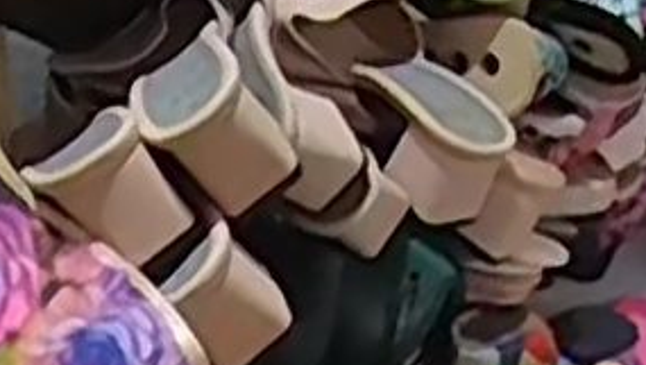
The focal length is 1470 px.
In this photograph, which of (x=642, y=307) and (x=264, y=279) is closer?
(x=264, y=279)

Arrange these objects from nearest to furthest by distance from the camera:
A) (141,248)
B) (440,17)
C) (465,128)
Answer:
(141,248)
(465,128)
(440,17)

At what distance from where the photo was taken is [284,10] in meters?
0.831

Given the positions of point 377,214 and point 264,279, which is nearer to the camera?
point 264,279

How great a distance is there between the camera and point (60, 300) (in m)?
0.643

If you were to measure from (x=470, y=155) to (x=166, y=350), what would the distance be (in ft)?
0.792

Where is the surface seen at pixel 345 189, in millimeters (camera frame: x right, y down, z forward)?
(12, 3, 762)

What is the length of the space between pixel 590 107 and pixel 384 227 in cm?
18.2

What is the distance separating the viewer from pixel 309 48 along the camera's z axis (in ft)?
2.722

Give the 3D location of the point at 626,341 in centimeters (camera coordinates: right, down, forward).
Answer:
(18.7, 9.8, 91.8)

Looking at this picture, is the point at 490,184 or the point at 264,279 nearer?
the point at 264,279

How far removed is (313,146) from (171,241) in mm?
108

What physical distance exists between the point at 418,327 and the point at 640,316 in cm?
22.2

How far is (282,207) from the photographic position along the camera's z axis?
76.4cm

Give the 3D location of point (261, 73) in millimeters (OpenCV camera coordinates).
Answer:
(-30, -54, 729)

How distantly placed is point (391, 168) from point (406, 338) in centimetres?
9.7

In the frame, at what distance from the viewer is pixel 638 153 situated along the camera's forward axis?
0.979 m

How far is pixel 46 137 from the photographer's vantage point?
789 millimetres

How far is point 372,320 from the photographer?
2.746ft

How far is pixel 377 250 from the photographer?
0.816 metres

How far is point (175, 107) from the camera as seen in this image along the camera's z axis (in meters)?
0.670

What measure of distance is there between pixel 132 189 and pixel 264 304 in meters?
0.080

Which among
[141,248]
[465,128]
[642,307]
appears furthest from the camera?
[642,307]
